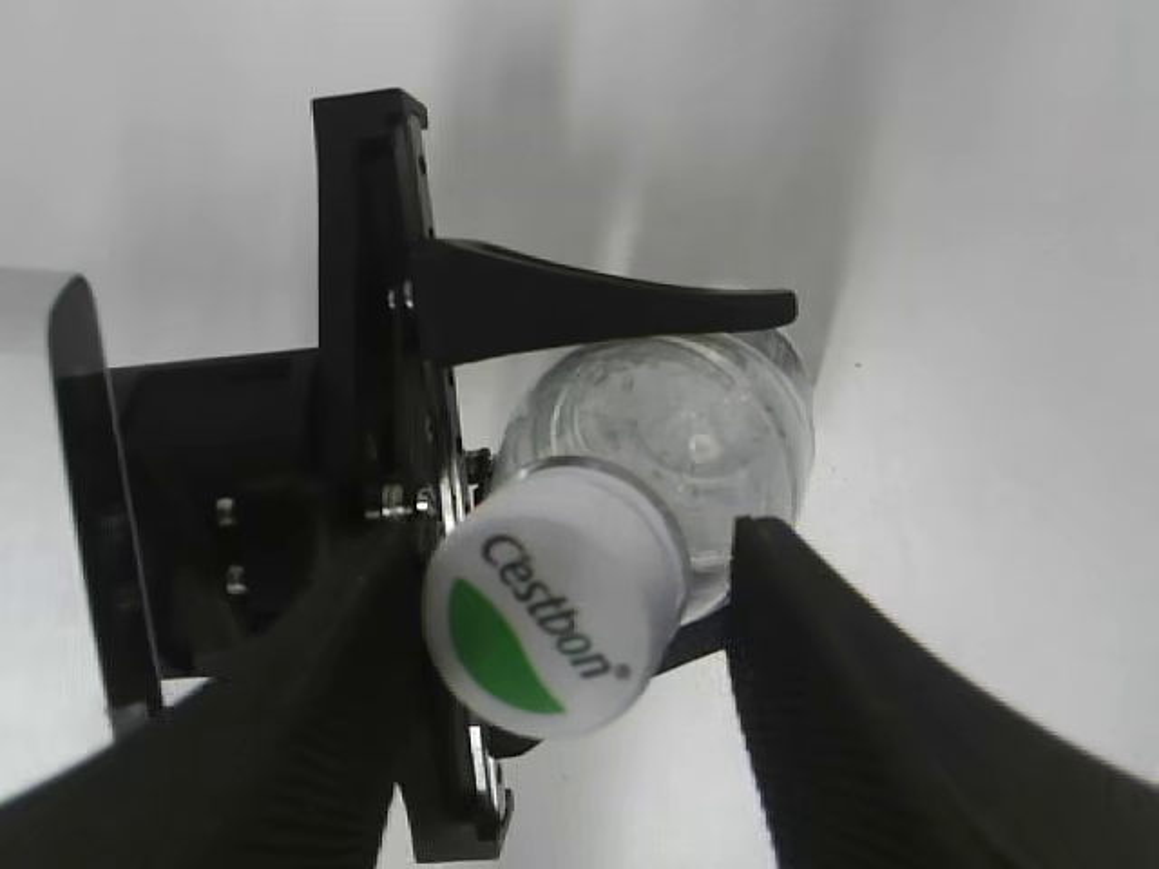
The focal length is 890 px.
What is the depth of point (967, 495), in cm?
25.9
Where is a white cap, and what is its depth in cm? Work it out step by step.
Position in the image: (553, 598)
Endpoints: (460, 699), (657, 502)
Apparent size = sqrt((657 - 460)^2 + (699 - 502)^2) = 279 px
Actual size: about 3.5 cm
Depth = focal length * actual size / apparent size = 890 * 3.5 / 279 = 11.2 cm
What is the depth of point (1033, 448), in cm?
25.2
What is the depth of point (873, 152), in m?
0.25
